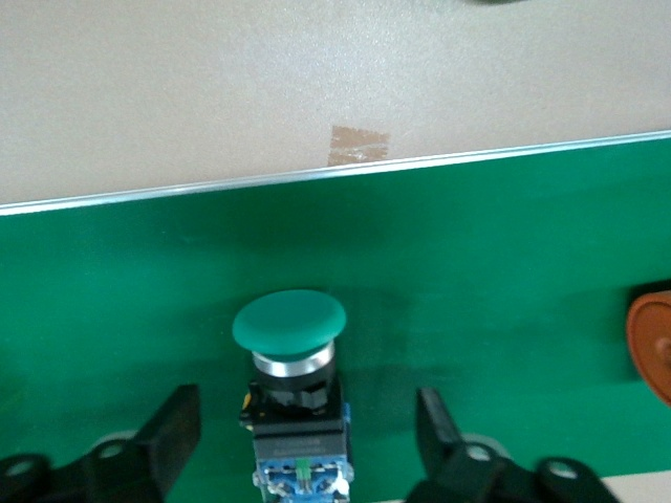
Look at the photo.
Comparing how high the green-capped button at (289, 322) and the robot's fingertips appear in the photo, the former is higher.
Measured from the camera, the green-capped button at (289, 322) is 6 inches away.
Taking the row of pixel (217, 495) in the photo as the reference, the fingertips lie above it.
